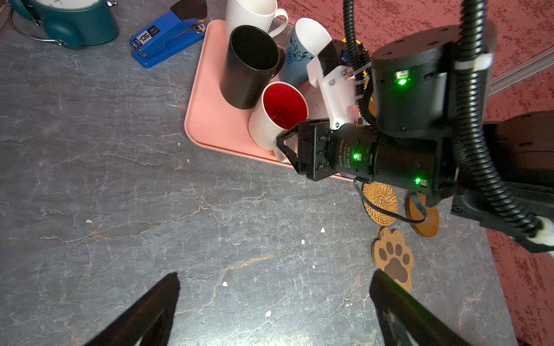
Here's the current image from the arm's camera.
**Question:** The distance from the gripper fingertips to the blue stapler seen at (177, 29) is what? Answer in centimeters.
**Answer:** About 39.4 cm

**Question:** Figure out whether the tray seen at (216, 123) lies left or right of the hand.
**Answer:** Left

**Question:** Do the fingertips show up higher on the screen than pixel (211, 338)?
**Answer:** Yes

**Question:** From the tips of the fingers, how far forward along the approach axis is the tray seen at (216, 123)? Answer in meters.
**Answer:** About 0.284 m

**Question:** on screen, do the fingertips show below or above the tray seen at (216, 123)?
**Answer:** Below

